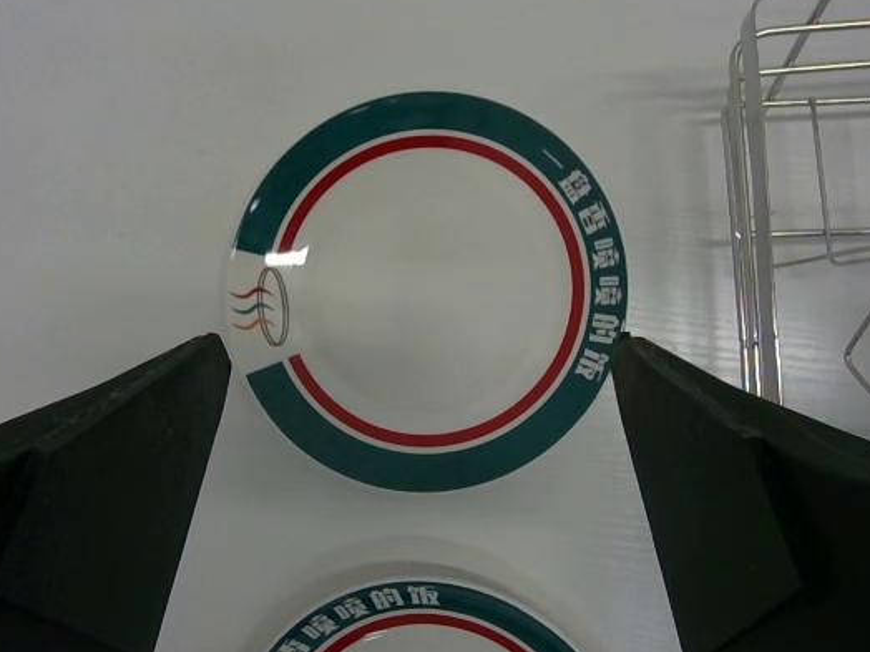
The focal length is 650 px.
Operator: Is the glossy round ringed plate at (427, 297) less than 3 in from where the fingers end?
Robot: No.
